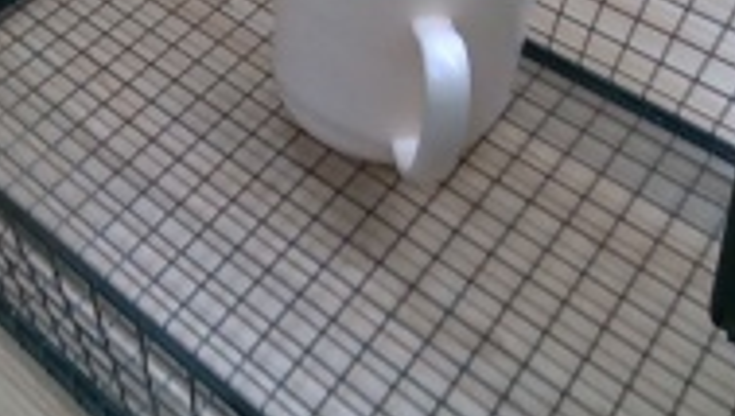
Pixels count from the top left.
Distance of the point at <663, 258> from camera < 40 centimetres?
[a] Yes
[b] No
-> a
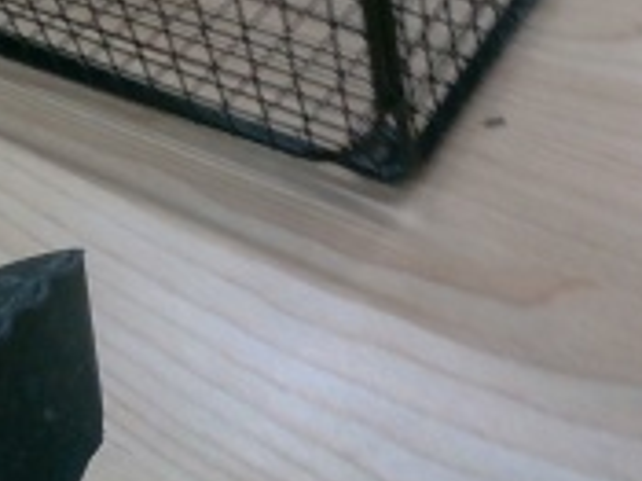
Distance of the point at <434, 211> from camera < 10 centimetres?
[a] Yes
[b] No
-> b
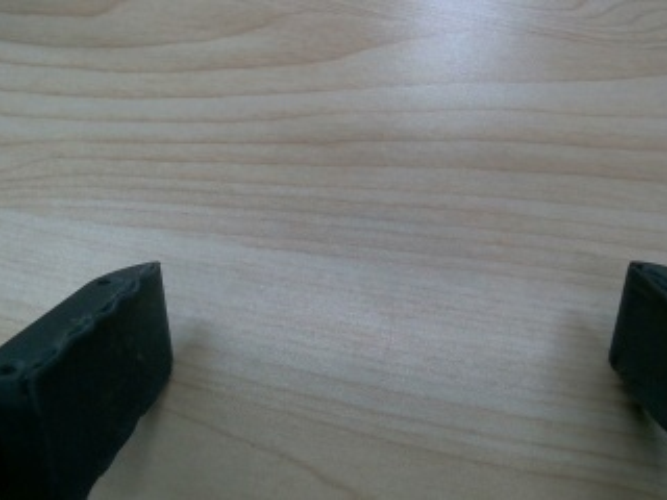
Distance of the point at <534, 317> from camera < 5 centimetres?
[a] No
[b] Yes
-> a
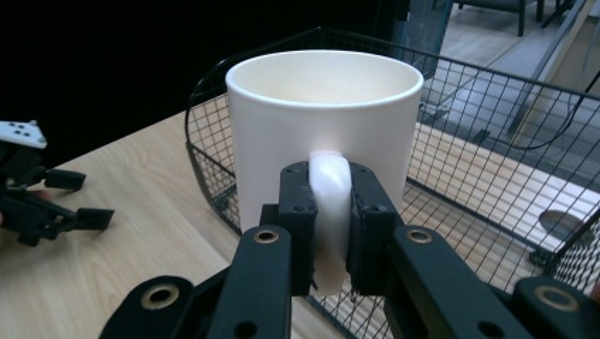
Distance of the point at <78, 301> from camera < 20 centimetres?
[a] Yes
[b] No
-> b
